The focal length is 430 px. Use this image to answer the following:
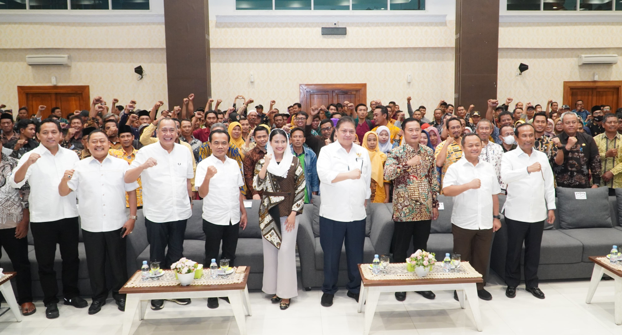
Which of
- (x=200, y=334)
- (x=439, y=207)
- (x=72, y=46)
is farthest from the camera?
(x=72, y=46)

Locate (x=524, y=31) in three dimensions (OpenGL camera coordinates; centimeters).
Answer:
(490, 313, -985)

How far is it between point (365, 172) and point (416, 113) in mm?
4773

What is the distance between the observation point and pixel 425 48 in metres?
9.82

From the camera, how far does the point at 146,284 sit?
10.3ft

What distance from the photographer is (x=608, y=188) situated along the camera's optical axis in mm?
4727

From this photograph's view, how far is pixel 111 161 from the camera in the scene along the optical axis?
11.7 ft

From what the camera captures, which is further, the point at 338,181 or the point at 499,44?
the point at 499,44

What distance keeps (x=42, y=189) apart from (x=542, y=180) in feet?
13.9

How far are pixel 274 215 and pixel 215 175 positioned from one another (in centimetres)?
60

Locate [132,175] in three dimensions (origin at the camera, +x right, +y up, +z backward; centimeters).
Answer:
(-145, -7, -348)

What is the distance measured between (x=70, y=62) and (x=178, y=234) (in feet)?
25.8

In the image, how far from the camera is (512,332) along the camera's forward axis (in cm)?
323

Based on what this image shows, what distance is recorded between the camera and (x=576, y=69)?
10.1m

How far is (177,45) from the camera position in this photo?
29.7ft

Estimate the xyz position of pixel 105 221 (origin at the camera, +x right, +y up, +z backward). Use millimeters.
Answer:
(-1689, -445, -3520)

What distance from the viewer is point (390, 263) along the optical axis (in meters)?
3.46

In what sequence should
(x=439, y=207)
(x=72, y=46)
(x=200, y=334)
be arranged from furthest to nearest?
(x=72, y=46) > (x=439, y=207) > (x=200, y=334)

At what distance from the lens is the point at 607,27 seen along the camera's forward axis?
994cm

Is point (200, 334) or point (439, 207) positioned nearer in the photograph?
point (200, 334)

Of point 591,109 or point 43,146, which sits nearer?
point 43,146

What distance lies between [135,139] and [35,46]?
5213 millimetres

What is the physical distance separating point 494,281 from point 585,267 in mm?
865
